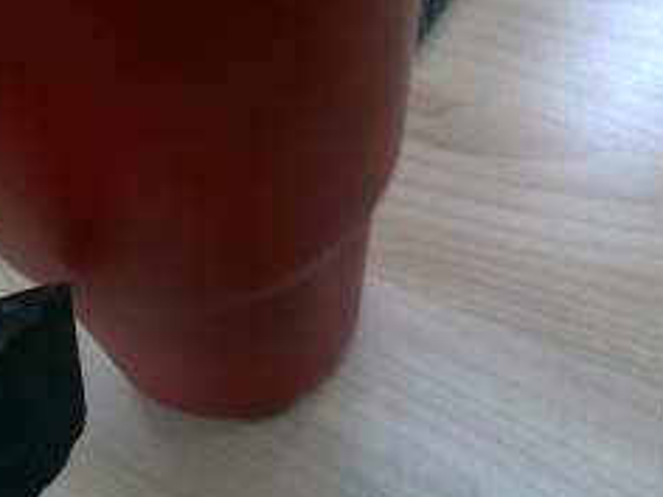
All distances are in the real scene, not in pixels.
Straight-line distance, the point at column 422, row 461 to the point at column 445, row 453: 0.6 centimeters.
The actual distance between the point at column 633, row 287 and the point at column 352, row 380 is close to 8.9 centimeters.
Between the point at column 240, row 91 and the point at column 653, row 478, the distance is 14.0 centimeters.
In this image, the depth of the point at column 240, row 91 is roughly 7.5 centimeters.
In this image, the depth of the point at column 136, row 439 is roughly 15.7 centimeters.
